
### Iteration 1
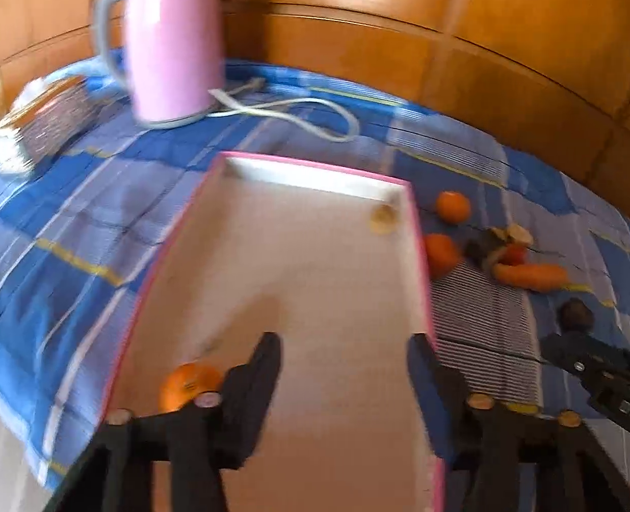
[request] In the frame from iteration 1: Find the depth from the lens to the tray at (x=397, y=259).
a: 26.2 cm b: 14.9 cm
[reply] a

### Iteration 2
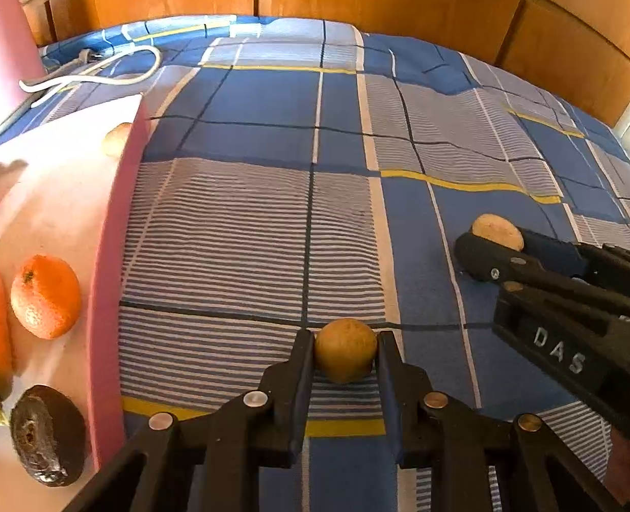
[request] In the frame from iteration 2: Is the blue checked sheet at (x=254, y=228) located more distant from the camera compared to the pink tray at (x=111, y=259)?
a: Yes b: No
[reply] a
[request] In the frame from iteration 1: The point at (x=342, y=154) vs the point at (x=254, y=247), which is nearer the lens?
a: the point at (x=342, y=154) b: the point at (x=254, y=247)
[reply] b

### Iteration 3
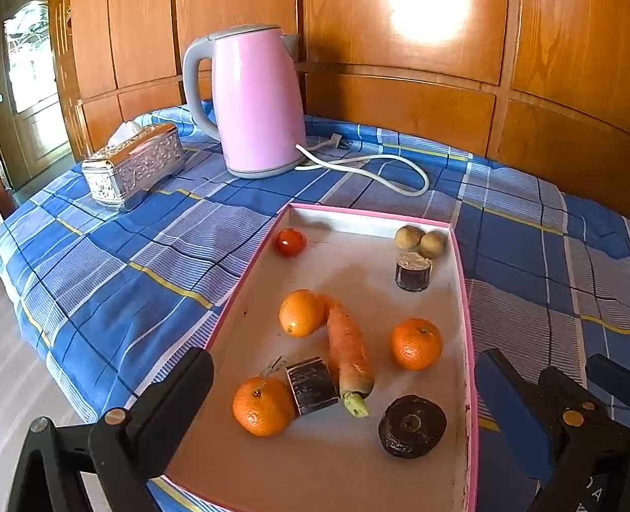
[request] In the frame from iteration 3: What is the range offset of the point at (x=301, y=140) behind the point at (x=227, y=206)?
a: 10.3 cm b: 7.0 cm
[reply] b
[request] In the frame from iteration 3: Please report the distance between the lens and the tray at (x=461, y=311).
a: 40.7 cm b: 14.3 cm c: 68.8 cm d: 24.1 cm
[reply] d
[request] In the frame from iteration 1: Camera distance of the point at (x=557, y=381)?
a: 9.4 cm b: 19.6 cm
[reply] b
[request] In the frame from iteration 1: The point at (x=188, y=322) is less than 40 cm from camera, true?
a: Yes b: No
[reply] a
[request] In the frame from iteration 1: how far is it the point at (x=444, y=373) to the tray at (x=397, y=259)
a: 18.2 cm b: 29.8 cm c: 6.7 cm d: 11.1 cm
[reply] a
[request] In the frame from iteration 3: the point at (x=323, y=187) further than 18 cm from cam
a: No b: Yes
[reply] b
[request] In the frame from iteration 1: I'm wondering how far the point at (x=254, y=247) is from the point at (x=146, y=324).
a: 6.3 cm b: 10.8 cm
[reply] b
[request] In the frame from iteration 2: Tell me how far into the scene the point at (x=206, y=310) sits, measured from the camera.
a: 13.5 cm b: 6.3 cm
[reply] a
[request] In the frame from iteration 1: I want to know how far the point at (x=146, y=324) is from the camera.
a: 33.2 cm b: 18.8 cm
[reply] b
